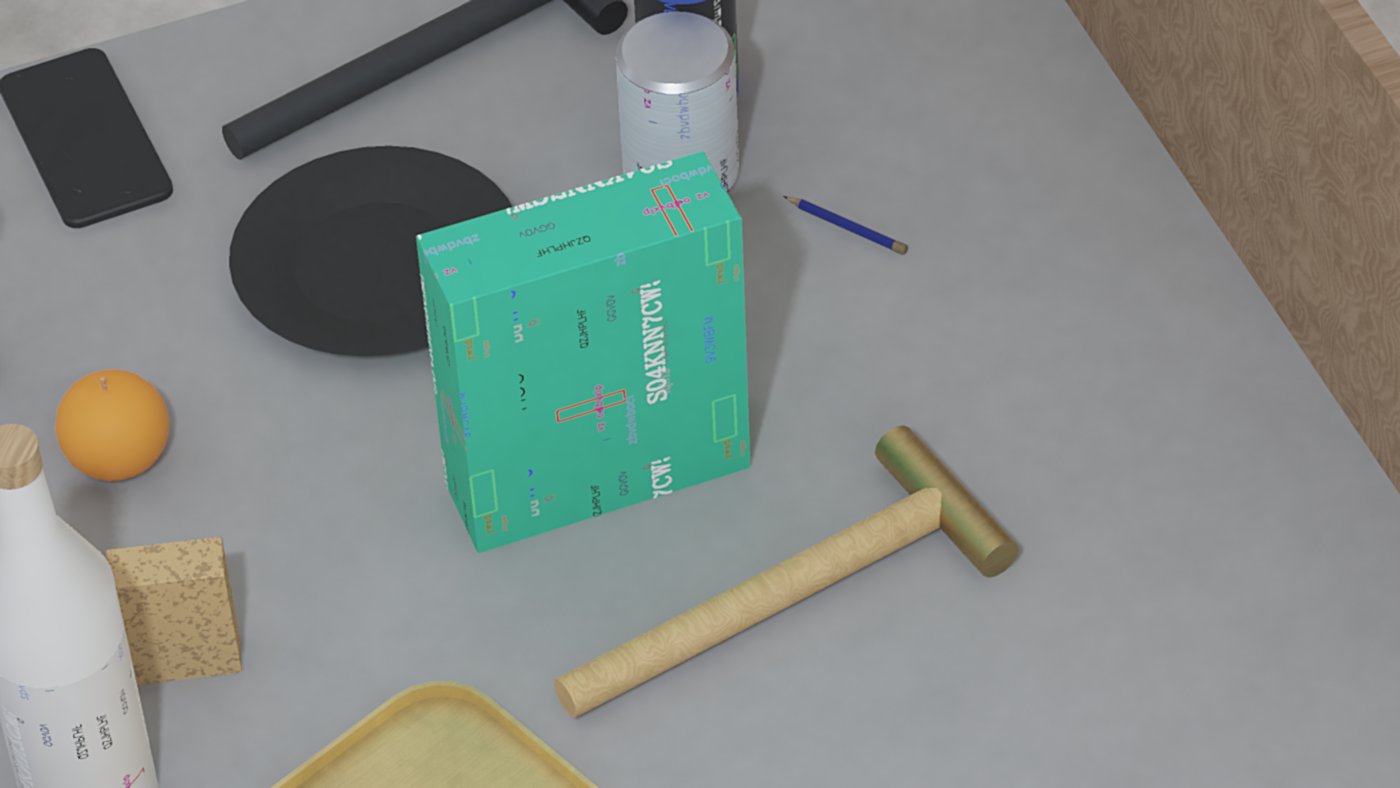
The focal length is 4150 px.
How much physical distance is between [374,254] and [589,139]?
16.9 centimetres

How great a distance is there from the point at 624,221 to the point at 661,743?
296 millimetres

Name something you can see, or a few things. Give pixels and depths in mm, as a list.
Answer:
- box (588,349): 2357 mm
- plate (352,246): 2616 mm

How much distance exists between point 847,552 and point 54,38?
70.07 inches

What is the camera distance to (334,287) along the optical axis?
2593mm

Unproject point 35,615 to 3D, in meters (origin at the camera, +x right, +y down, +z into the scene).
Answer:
(-0.347, 0.116, 2.165)

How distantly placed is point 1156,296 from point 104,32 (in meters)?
1.681

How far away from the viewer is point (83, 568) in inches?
85.59

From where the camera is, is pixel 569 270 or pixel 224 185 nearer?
pixel 569 270

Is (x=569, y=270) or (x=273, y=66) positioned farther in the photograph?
(x=273, y=66)

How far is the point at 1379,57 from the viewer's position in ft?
7.606

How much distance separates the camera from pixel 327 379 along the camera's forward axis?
100.23 inches

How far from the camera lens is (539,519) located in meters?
2.446

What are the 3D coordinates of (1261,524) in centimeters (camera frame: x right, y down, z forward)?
(33.1, 7.7, 244.4)

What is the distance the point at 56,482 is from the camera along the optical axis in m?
2.496

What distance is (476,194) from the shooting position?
263.1 centimetres

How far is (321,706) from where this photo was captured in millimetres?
2375
